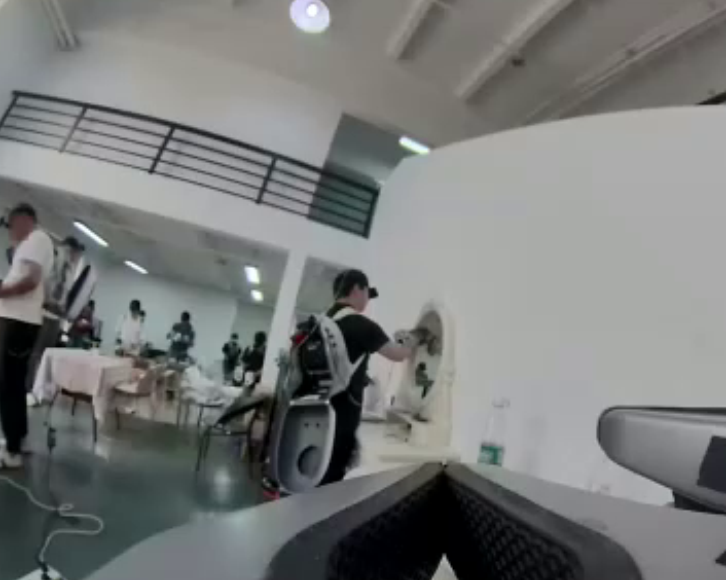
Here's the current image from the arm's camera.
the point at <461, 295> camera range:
169 cm
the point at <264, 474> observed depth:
237 cm
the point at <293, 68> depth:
415 cm
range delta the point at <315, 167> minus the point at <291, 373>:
265 cm
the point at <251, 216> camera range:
387 cm
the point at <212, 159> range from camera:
383 cm
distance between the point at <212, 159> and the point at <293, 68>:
177 cm
